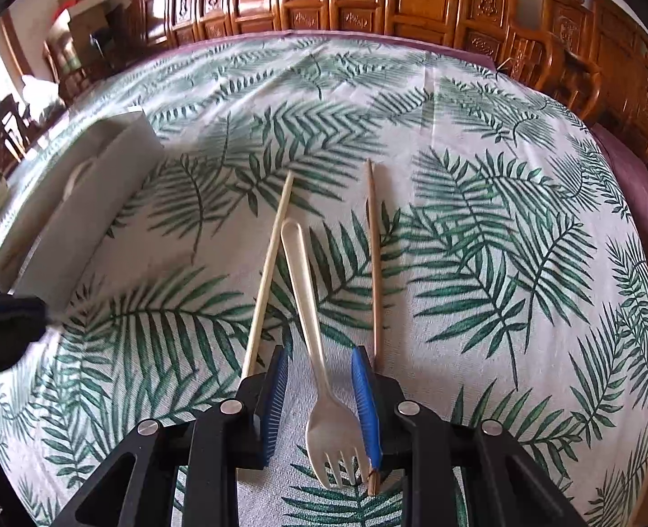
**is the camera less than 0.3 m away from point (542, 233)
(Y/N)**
Y

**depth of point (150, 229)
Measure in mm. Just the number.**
180

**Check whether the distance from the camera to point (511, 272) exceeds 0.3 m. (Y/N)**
N

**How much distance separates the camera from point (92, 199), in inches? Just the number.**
6.3

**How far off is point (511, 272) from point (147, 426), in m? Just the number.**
0.198

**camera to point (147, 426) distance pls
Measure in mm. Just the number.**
58

